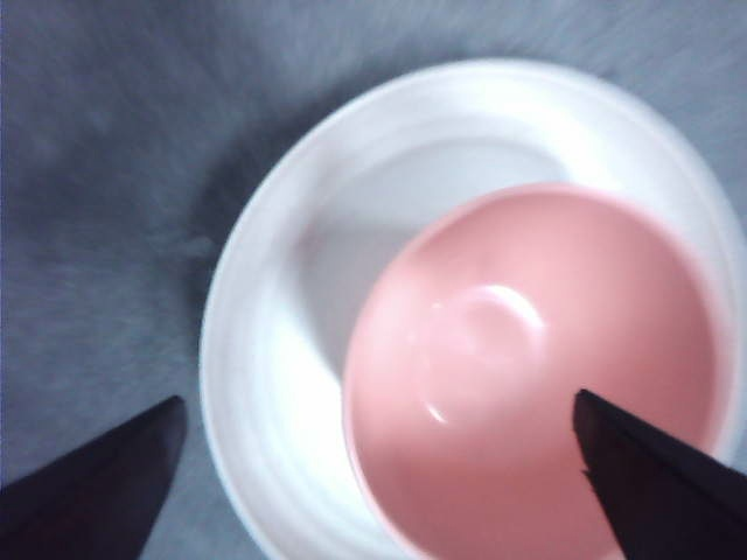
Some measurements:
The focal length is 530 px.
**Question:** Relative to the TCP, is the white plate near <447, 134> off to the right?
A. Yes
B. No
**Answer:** A

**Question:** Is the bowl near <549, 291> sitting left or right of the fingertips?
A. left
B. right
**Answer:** B

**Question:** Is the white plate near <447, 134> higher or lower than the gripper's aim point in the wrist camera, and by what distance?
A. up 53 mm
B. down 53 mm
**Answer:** A

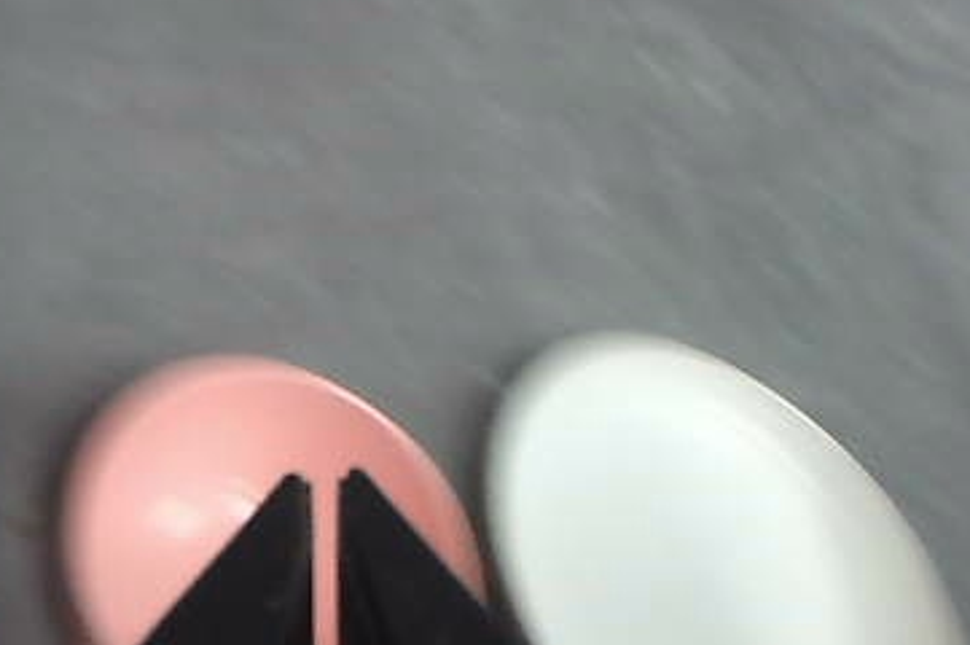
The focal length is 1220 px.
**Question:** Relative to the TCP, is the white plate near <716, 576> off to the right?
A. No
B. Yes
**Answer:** B

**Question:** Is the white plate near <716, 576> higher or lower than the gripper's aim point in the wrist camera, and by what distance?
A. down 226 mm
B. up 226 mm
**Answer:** A

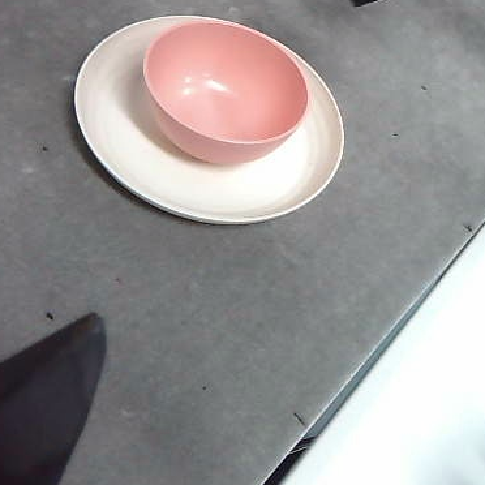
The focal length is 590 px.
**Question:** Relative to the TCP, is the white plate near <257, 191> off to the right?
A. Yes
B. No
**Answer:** B

